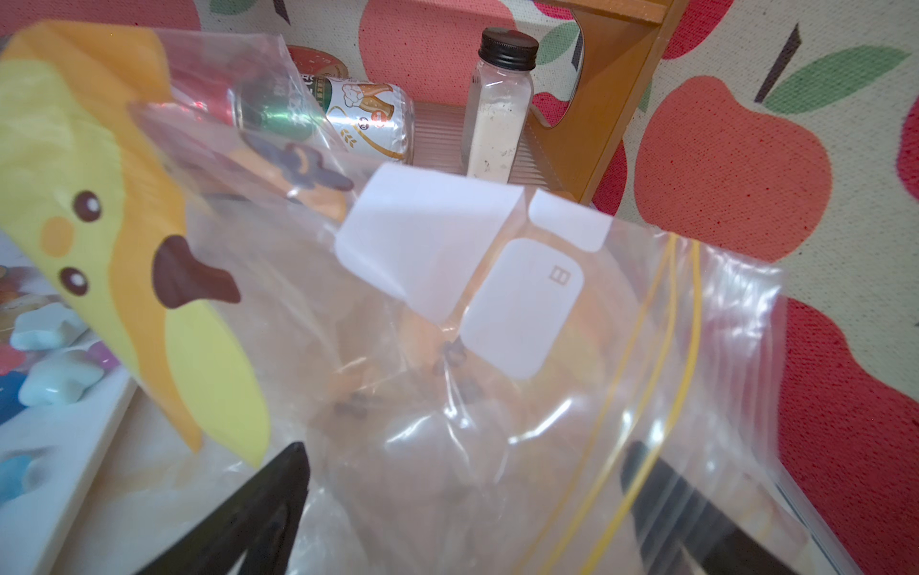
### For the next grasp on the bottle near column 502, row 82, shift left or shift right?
It's right for the bottle near column 502, row 82.

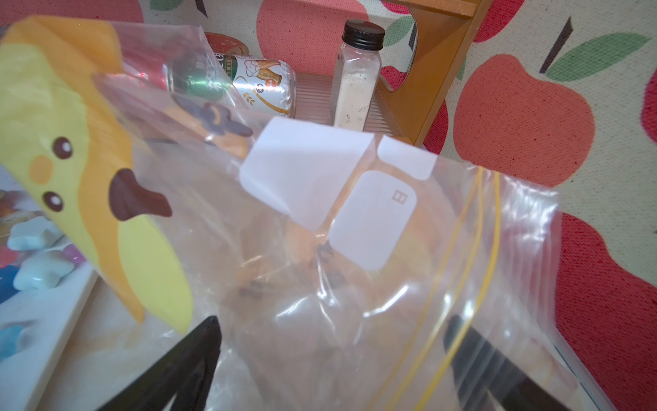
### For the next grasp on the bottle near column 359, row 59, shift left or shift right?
It's right for the bottle near column 359, row 59.

